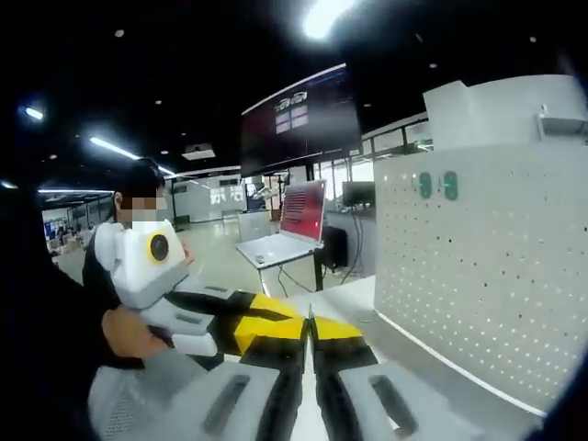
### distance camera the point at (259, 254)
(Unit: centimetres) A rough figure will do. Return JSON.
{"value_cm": 71}

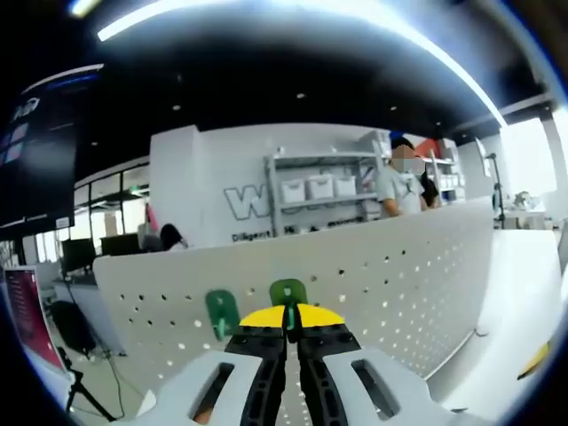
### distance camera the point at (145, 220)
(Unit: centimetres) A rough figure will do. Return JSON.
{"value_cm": 192}

